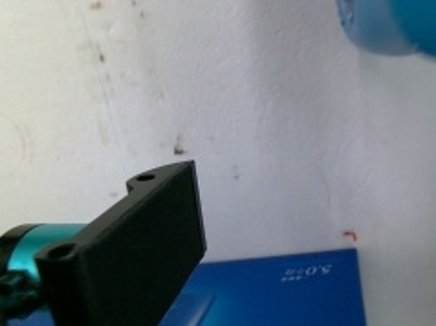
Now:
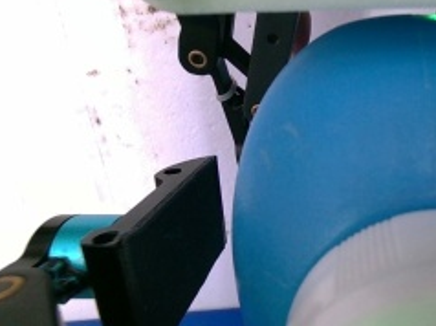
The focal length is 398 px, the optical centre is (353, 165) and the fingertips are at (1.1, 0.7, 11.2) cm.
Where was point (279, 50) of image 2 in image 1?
out of view
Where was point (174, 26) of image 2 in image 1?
out of view
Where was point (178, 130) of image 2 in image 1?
[185, 67]
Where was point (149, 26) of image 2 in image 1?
out of view
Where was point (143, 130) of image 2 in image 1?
[149, 67]
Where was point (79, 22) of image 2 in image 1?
out of view
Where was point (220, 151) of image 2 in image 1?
[229, 88]
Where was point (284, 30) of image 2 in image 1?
out of view
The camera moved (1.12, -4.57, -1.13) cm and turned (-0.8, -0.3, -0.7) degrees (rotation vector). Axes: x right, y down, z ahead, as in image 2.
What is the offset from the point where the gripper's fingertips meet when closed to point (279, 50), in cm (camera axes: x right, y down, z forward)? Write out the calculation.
Match in image 1: out of view, so can't triangulate
Depth by eye ≈ 12.9 cm
Right of the camera = (x − centre x) × depth ÷ focal length = (279 − 353) × 12.9 ÷ 398 = -2.4 cm
Down from the camera = (y − centre y) × depth ÷ focal length = (50 − 165) × 12.9 ÷ 398 = -3.7 cm
Offset = (right, down, depth) − fingertips = (-2.4, -3.7, 12.9) − (1.1, 0.7, 11.2) = (-3.5, -4.4, 1.7) cm
If I closed now, would that point be between the fingertips? no
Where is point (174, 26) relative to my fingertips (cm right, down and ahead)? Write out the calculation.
Match in image 1: out of view, so can't triangulate
Depth by eye ≈ 25.5 cm
Right of the camera = (x − centre x) × depth ÷ focal length = (174 − 353) × 25.5 ÷ 398 = -11.5 cm
Down from the camera = (y − centre y) × depth ÷ focal length = (26 − 165) × 25.5 ÷ 398 = -8.9 cm
Offset = (right, down, depth) − fingertips = (-11.5, -8.9, 25.5) − (1.1, 0.7, 11.2) = (-12.6, -9.6, 14.3) cm
If I closed now, would that point be between the fingertips? no
